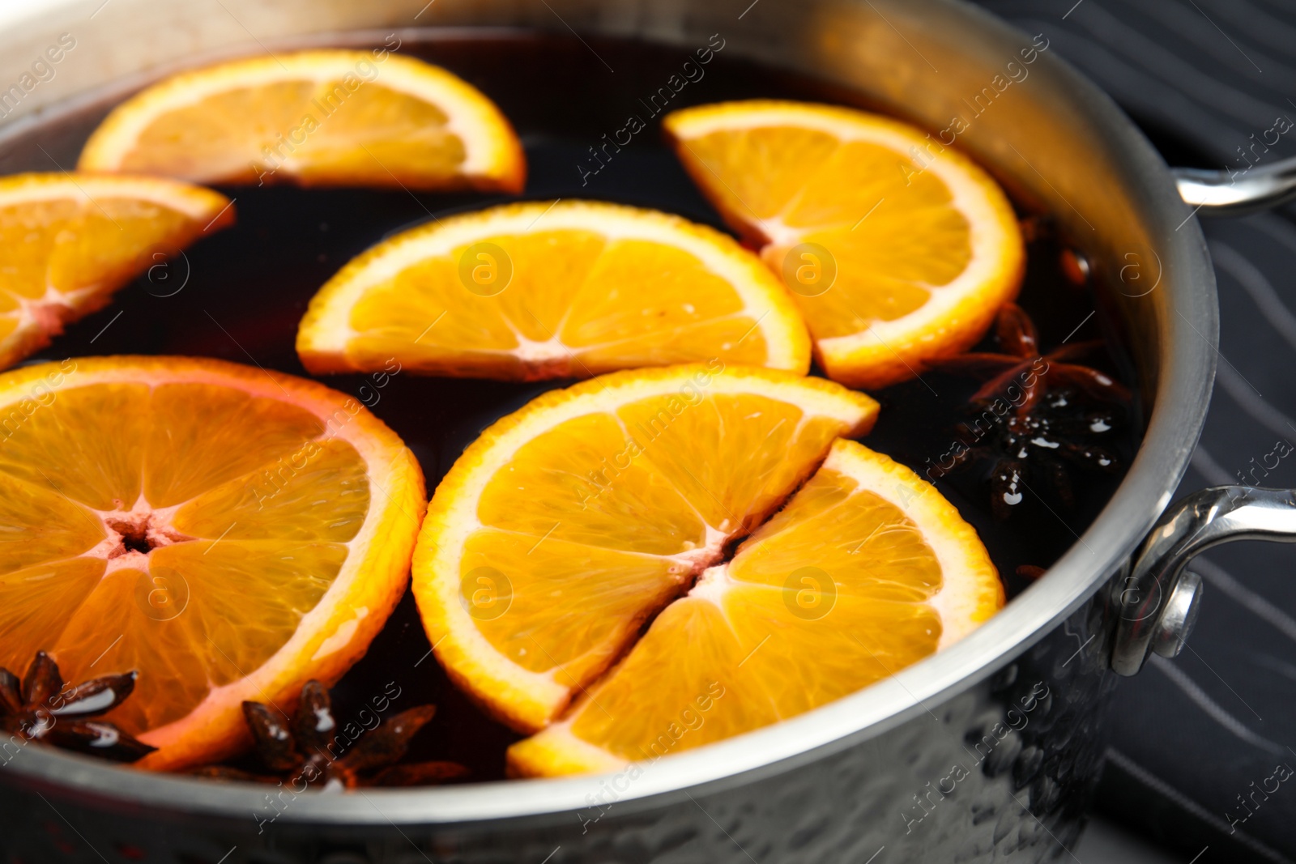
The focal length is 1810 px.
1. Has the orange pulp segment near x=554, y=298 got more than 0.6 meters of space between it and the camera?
No.
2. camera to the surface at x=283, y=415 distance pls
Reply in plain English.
About 0.240 meters.
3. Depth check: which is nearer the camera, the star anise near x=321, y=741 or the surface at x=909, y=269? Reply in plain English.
The star anise near x=321, y=741 sits closer.
